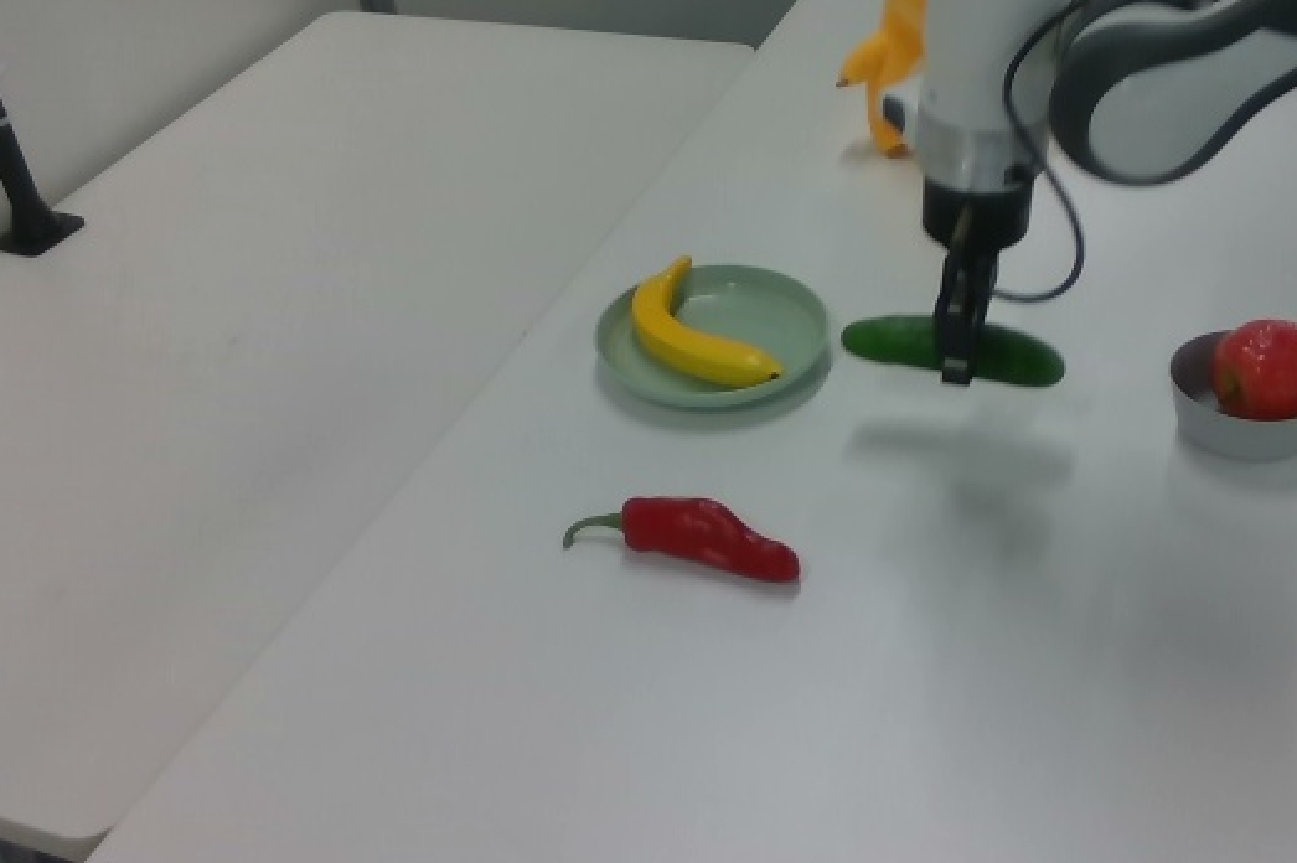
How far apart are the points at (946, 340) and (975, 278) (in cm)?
4.9
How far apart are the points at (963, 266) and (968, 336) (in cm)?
4.8
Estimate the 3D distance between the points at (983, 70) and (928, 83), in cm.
5.1
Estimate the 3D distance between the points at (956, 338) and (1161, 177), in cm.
22.0
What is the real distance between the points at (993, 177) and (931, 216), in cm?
6.5
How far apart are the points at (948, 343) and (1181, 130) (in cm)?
27.2
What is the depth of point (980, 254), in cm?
102.8
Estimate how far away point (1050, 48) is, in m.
0.933
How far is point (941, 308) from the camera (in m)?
1.031
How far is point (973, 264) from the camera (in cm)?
103.4
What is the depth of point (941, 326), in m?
1.043
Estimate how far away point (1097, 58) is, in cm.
84.5
